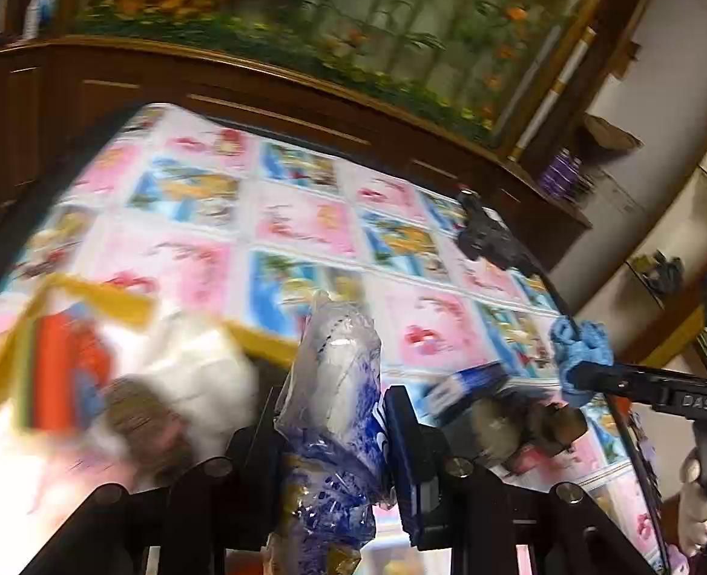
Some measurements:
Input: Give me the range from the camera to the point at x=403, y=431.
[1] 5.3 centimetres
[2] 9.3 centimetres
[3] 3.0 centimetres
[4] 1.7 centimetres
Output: 2
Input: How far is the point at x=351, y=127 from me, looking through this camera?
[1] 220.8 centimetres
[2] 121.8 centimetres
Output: 2
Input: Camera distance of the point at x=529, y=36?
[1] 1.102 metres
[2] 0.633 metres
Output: 1
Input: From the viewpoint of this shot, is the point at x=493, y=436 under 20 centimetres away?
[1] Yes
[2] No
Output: 2
